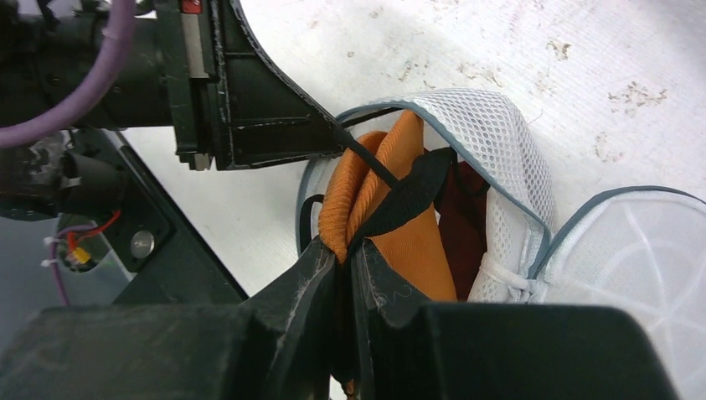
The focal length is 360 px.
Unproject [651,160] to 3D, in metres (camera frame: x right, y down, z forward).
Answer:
(0.226, -0.030, 0.273)

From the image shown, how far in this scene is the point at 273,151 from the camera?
0.219 m

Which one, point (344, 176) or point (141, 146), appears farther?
point (141, 146)

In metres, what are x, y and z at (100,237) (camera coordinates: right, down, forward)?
(-0.287, 0.043, 0.407)

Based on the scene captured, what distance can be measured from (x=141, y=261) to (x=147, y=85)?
0.270 meters

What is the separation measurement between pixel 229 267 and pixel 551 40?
35.9cm

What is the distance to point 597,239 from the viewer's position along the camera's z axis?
0.895 ft

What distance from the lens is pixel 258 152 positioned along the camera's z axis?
0.215m

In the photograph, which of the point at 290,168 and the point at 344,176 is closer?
the point at 344,176

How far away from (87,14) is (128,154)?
0.964ft

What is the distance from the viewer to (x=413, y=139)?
0.583ft

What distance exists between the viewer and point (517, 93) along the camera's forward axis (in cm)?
31.0

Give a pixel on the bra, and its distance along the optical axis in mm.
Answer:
[411, 242], 155 mm

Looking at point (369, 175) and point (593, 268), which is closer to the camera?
point (369, 175)

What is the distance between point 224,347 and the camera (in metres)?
0.035

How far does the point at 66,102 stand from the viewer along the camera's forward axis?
14.7 cm

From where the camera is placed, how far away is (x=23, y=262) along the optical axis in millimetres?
435

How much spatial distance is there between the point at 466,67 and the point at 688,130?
0.173 meters
